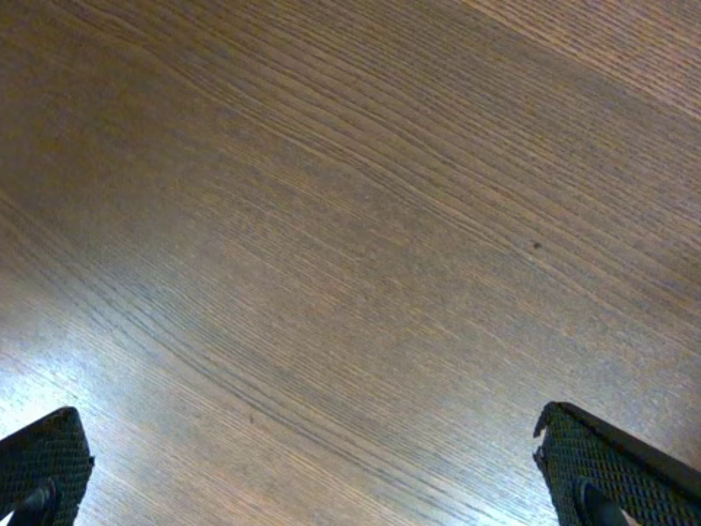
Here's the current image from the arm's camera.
Q: How far back from the lens is the spot at (x=399, y=491)? Answer in a sentence.
A: The distance between the lens and the spot at (x=399, y=491) is 30.4 centimeters.
Q: Tell me the distance from the viewpoint to the spot at (x=422, y=234). Answer in a sentence.
A: Seen from the camera, the spot at (x=422, y=234) lies at a depth of 27.6 centimeters.
Q: Need depth of the spot at (x=225, y=206) from the camera. Answer in a sentence.
A: From where the picture was taken, the spot at (x=225, y=206) is about 28.8 centimeters away.
Q: Which has the larger depth value, the spot at (x=47, y=395) or the spot at (x=370, y=25)? Answer in a sentence.
A: Of the spot at (x=47, y=395) and the spot at (x=370, y=25), the camera is farther from the spot at (x=47, y=395).
Q: How far back from the lens is the spot at (x=154, y=148)? Answer in a sentence.
A: From where the picture was taken, the spot at (x=154, y=148) is about 28.8 centimeters away.
